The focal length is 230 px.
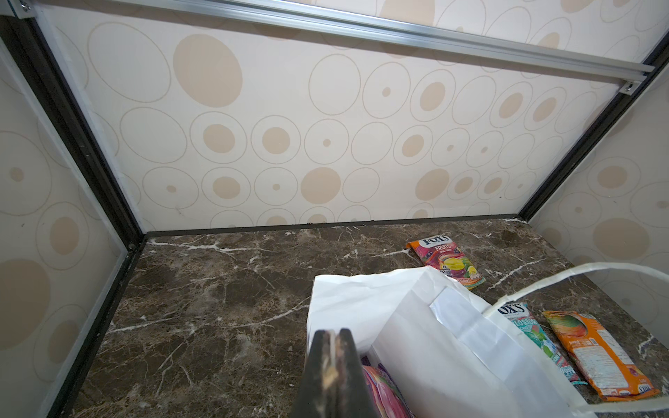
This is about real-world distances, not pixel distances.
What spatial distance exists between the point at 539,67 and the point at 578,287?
0.527 m

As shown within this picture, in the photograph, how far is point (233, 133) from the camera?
46.9 centimetres

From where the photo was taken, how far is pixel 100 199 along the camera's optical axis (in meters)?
0.452

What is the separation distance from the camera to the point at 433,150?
61.0 cm

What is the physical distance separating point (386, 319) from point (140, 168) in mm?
525

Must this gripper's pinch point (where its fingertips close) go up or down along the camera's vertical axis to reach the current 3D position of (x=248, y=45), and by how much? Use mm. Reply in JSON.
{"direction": "up", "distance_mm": 303}

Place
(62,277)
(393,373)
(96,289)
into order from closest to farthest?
(393,373) < (62,277) < (96,289)

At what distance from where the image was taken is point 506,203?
0.810 meters

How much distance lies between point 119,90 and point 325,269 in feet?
1.579

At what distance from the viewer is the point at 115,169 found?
1.500 feet

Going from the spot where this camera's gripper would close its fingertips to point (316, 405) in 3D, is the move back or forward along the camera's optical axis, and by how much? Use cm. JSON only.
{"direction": "back", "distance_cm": 3.2}

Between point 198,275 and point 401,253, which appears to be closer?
point 198,275

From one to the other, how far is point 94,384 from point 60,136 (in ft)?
1.179

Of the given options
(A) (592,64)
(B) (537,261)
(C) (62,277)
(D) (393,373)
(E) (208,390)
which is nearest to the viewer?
(D) (393,373)

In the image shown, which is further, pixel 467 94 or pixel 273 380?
pixel 467 94

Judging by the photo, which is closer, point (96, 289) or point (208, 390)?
point (208, 390)

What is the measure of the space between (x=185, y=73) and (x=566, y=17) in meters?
0.729

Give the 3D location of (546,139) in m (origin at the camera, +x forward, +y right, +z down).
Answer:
(0.664, 0.612, -0.185)

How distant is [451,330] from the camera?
226mm

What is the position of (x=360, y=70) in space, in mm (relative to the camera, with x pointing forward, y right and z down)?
(447, 56, -249)

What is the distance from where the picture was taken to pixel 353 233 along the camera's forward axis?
0.626m

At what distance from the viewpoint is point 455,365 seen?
0.227 m

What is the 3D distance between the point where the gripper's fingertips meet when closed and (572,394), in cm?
20.7

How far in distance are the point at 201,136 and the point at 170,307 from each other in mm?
304

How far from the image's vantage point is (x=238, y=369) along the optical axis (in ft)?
1.217

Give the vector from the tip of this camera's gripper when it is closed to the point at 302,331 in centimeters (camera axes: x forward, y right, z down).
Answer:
(33.4, -5.2, 15.8)

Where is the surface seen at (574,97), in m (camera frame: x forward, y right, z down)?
(0.593, 0.619, -0.266)
